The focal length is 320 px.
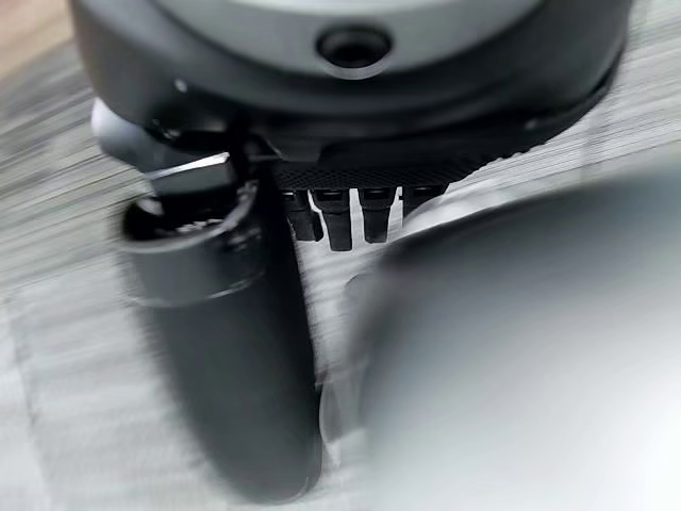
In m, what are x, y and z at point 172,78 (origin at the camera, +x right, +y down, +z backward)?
(-0.024, -0.027, -0.047)

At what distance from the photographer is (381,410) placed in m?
0.094

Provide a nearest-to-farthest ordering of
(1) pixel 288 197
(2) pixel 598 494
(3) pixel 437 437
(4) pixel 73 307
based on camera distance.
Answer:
(2) pixel 598 494
(3) pixel 437 437
(1) pixel 288 197
(4) pixel 73 307

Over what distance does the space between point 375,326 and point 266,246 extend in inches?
2.22

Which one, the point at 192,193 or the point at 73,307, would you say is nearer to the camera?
the point at 192,193

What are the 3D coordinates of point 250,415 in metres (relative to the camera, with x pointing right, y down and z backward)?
(-0.021, 0.034, -0.074)

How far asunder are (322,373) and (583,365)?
0.063 meters

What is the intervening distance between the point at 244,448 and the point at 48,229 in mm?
920

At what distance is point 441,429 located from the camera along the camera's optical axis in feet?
0.284

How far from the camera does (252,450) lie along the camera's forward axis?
7.9 cm

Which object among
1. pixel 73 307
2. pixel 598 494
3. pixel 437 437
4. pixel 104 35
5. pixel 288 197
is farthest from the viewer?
pixel 73 307

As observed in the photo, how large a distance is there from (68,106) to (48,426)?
0.729 m

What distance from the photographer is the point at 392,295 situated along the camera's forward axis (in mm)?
109

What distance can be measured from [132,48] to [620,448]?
11.2 centimetres

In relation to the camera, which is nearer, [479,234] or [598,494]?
[598,494]

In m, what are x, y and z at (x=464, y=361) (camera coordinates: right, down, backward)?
(0.036, 0.027, -0.094)

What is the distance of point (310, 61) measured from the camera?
45 mm

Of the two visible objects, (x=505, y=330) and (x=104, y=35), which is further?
(x=505, y=330)

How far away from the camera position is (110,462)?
711 millimetres

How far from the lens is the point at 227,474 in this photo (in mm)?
82

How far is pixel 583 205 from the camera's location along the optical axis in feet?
0.301

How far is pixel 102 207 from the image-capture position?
694mm

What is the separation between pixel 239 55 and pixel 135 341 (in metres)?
0.793
